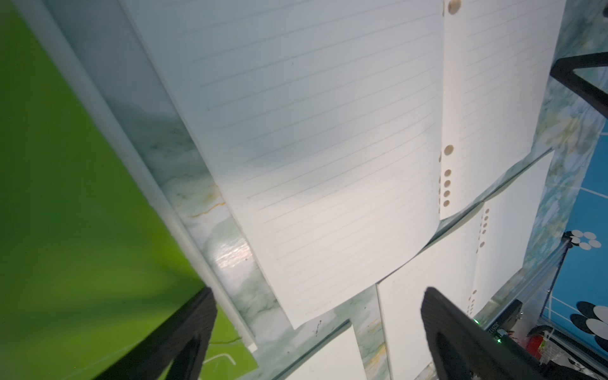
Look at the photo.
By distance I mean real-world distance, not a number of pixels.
(1) What distance separates the spot at pixel (392, 180) from the spot at pixel (176, 282)? No need to be exact.
Solution: 13 centimeters
(2) Work out how far the spot at pixel (392, 180) is from the camera's viewpoint. No need to be exact.
Solution: 15 centimeters
(3) how far away is the spot at pixel (87, 316) from the camera in this shot
No need to be exact.
Solution: 9 centimeters
(4) Compare the depth of the spot at pixel (562, 201) and the spot at pixel (176, 282). Which is farther?
Solution: the spot at pixel (562, 201)
(5) Distance of the spot at pixel (257, 107) from camera < 6 centimeters? True or false?
Solution: false
(6) Need to know the nearer one: the spot at pixel (389, 50) or the spot at pixel (247, 37).
Solution: the spot at pixel (247, 37)
